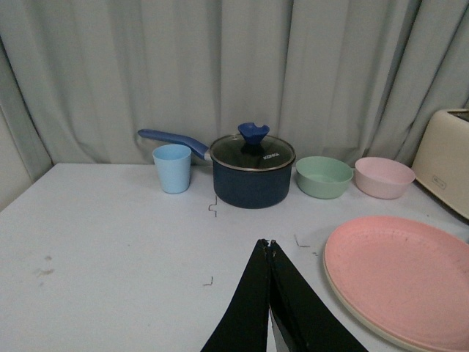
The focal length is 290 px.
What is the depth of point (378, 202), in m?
0.59
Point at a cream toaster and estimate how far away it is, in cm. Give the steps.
Pixel: (440, 166)
Endpoints: (440, 111), (440, 199)
Size in pixels = 199 - 111 = 88 px
Physical size ≈ 17.8 cm
Distance from the camera = focal length · physical size / size in pixels = 290 · 17.8 / 88 = 58.7 cm
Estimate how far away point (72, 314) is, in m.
0.37
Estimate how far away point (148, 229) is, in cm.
51.2
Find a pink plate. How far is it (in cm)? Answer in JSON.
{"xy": [398, 270], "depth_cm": 42.1}
